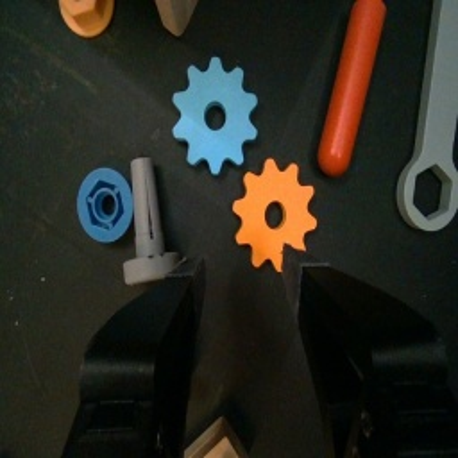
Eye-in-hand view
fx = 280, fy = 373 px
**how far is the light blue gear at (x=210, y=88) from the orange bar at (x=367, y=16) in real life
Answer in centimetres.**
9.8

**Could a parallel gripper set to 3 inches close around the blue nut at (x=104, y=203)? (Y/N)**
Y

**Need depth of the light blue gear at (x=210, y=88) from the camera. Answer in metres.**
0.175

